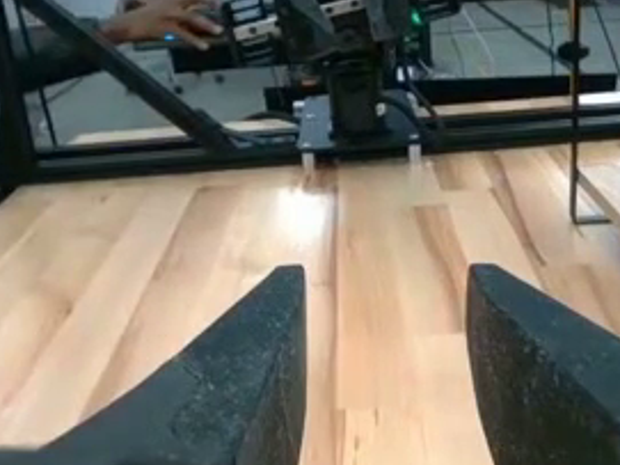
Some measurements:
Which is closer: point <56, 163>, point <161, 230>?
Looks like point <161, 230>.
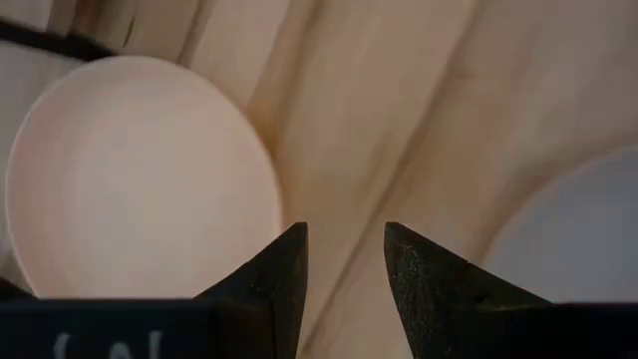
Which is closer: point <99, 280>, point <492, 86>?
Looks like point <492, 86>.
